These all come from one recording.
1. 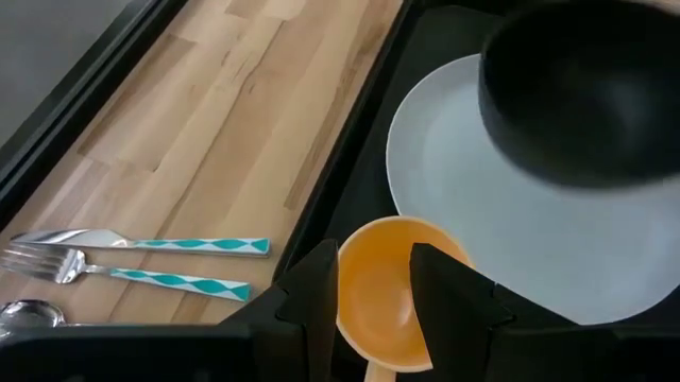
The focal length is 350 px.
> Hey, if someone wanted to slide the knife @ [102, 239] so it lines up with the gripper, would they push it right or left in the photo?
right
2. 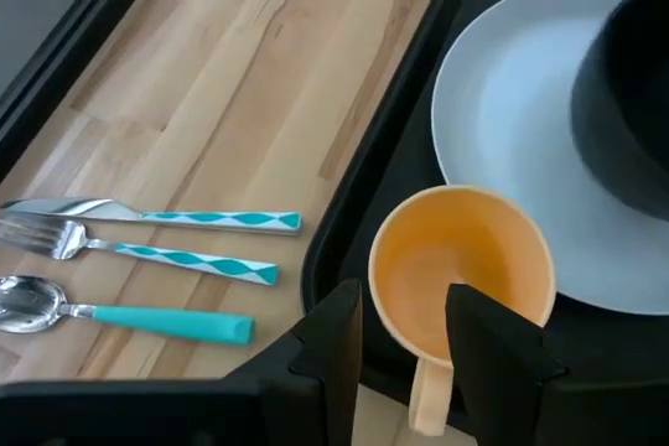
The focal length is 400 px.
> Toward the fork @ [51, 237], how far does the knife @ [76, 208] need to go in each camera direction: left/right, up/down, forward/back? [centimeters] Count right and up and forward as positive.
-1.3, -2.1, -0.7
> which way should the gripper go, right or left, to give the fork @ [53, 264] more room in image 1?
right
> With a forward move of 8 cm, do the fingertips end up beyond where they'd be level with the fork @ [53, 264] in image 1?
no
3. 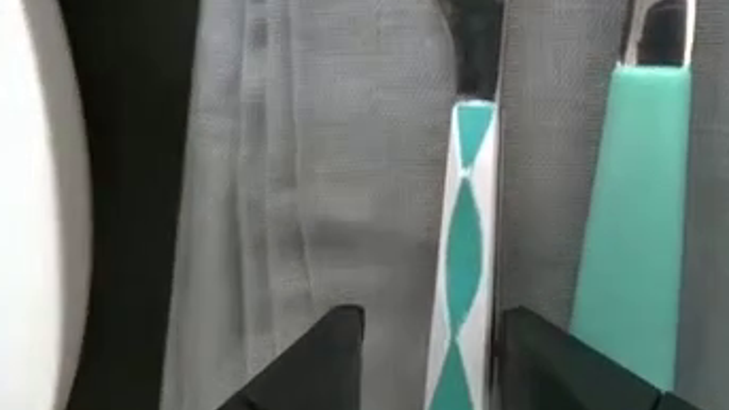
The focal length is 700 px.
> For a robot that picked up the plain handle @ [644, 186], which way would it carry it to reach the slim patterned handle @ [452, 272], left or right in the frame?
left
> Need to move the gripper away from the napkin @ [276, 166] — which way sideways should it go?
right
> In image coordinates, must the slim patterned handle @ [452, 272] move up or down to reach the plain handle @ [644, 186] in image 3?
up
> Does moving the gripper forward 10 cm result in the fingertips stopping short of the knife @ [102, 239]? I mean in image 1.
yes
